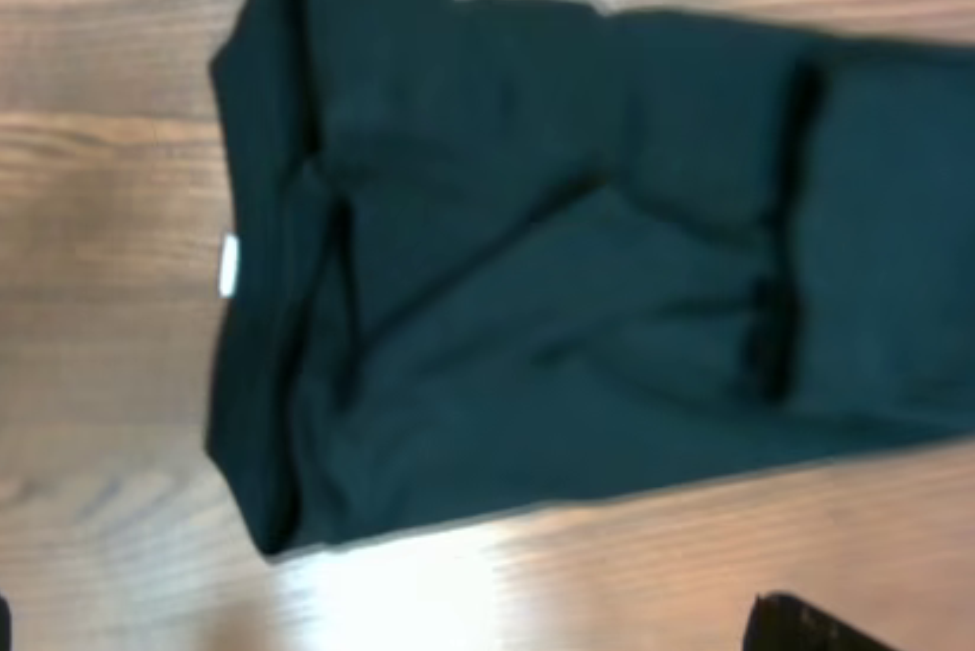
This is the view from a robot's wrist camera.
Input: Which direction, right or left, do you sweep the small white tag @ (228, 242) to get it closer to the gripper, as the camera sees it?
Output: Right.
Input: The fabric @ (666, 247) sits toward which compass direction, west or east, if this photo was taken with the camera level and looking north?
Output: East.
